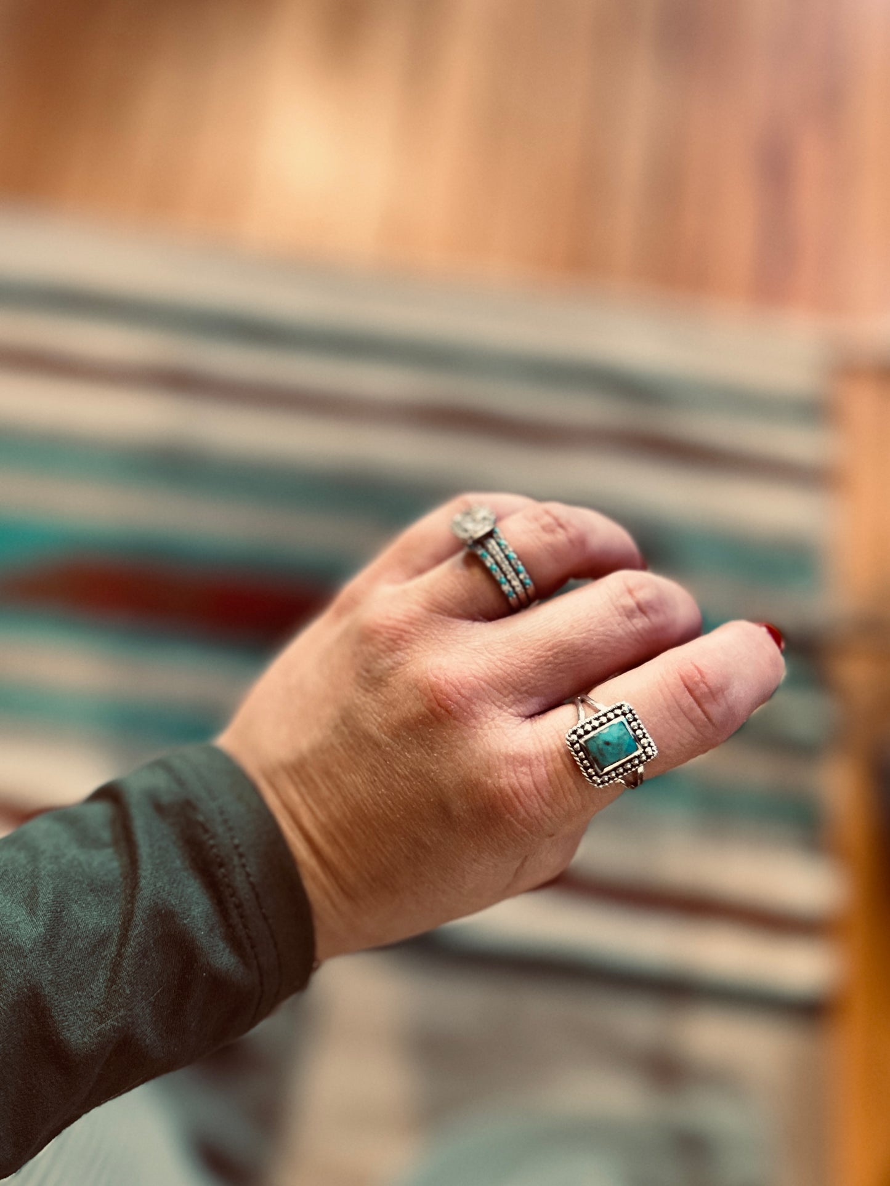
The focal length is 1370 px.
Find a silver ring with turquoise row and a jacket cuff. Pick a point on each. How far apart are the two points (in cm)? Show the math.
Silver ring with turquoise row: pixel (495, 554), depth ≈ 27.8 cm
Jacket cuff: pixel (254, 868), depth ≈ 27.1 cm
Gap across the image ≈ 7.8 cm
Depth gap = 27.8 - 27.1 = 0.7 cm
Total distance = √(gap across the image² + depth gap²) = √(7.8² + 0.7²) = 7.8 cm
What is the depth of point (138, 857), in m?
0.264
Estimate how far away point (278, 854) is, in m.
0.274
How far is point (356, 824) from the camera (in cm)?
27.9
